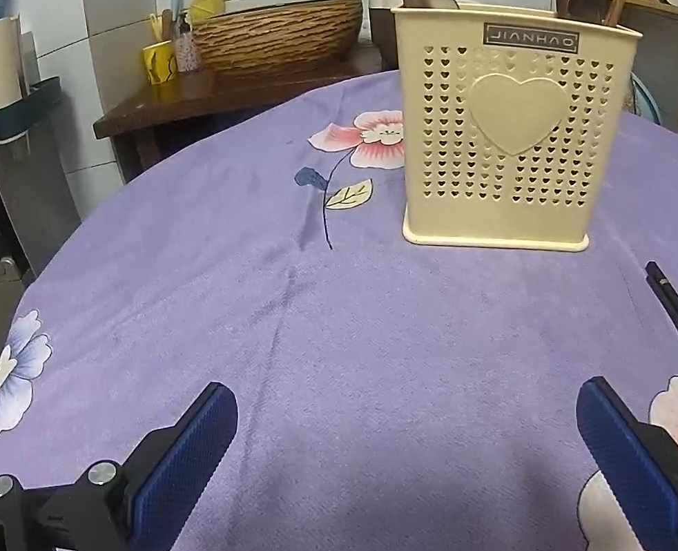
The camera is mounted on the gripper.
Need depth of the round counter at (x=407, y=338) from the camera. Tell me briefly.

Approximately 8.6 inches.

Need depth of the woven basin at (x=279, y=34) from the camera. Tell me briefly.

Approximately 27.4 inches.

Need depth of point (x=453, y=547) from the camera. Tell me briefly.

Approximately 5.2 inches.

Need depth of the dark wooden stand at (x=186, y=103) from the camera. Tell me briefly.

Approximately 29.0 inches.

Need depth of point (x=397, y=161) from the camera. Tell me briefly.

Approximately 15.1 inches.

Need depth of point (x=622, y=19) from the camera. Tell me briefly.

Approximately 38.0 inches.

How far back from the lens is point (x=157, y=224)? Tell me briefly.

Roughly 13.4 inches from the viewpoint.

which one is more distant point (x=371, y=277) or point (x=647, y=474)
Tell me briefly.

Point (x=371, y=277) sits farther back.

